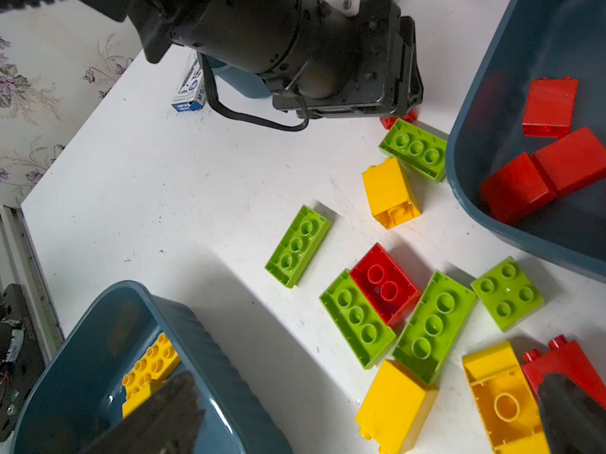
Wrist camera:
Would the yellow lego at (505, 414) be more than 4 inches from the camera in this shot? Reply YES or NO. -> YES
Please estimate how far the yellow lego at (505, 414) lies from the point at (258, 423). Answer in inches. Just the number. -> 6.3
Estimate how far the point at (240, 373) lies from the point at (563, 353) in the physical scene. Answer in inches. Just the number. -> 9.8
